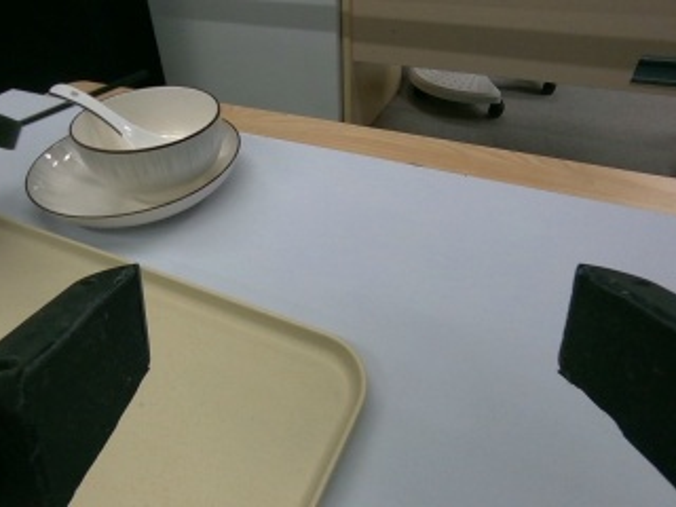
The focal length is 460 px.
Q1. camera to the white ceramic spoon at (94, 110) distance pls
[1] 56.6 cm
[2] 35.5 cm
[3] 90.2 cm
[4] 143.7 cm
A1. [2] 35.5 cm

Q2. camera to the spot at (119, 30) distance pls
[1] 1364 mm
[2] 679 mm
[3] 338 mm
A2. [1] 1364 mm

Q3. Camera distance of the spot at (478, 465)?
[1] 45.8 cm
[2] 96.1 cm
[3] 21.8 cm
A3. [3] 21.8 cm

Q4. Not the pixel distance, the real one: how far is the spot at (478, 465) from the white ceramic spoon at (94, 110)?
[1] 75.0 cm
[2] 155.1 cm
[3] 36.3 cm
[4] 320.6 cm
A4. [3] 36.3 cm

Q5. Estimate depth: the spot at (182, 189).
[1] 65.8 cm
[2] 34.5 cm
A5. [2] 34.5 cm

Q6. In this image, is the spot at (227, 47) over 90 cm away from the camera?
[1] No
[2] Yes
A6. [2] Yes

